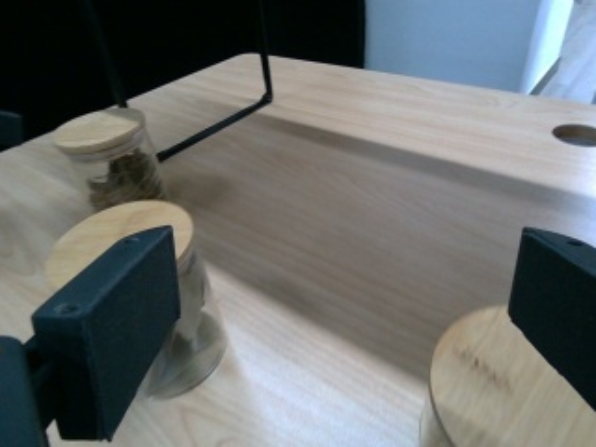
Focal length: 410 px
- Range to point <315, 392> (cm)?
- Its depth is about 21.2cm.
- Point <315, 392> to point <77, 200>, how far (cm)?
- Roughly 30.4cm.
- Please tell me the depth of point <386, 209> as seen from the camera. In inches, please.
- 12.9in from the camera.
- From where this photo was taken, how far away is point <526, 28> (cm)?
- Estimated at 150.0cm.
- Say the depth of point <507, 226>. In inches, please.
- Its depth is about 11.7in.
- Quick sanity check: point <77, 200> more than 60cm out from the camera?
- No
